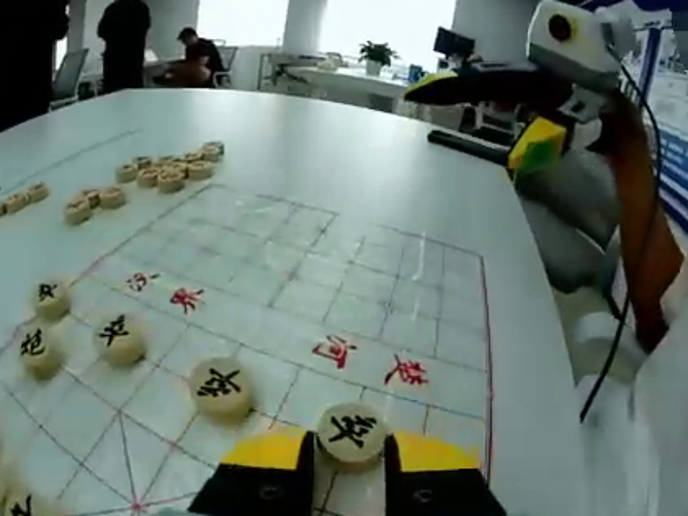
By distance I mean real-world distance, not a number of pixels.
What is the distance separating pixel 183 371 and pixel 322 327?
74 millimetres

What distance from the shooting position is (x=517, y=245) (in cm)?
29.8

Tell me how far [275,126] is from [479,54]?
4.365 metres

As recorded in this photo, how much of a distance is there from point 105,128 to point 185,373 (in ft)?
1.841

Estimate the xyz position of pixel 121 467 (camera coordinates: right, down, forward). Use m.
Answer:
(-0.085, 0.079, 0.093)

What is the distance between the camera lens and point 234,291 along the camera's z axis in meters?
0.189

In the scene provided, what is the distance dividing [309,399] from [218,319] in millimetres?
66

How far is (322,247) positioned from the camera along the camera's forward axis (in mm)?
240

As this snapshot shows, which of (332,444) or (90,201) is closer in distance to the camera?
(332,444)

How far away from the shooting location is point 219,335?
16.0 centimetres

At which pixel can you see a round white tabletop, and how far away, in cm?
(330, 139), 48.8 cm

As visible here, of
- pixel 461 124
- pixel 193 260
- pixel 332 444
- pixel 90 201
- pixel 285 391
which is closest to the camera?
pixel 332 444

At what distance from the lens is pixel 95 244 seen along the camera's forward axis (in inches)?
8.00

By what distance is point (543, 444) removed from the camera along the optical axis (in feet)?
0.421

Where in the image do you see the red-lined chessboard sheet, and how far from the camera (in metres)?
(280, 278), 0.205 metres

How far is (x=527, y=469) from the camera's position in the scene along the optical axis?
0.385 ft

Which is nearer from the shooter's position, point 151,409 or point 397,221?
point 151,409

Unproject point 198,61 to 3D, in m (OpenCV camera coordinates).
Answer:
(-1.567, -2.177, 3.082)

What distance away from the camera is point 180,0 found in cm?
400.6
